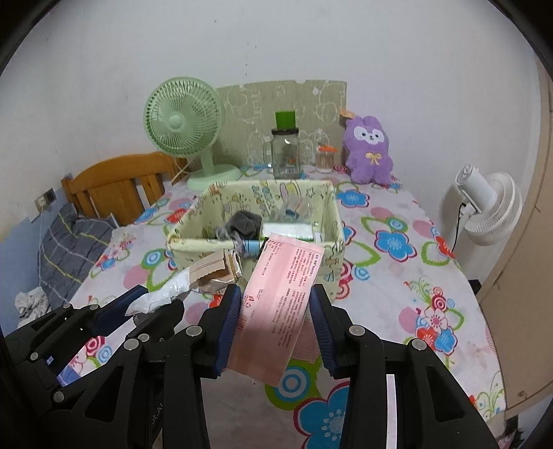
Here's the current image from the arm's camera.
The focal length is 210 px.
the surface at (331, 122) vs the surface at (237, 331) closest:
The surface at (237, 331)
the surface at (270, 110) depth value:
57.6 centimeters
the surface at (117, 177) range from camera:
73.3 centimeters
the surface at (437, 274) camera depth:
26.1 centimeters
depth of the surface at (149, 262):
33.8 centimeters
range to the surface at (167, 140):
44.0 centimeters
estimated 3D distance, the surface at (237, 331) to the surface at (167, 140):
50.2 centimeters
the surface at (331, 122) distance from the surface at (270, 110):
19.2 centimeters
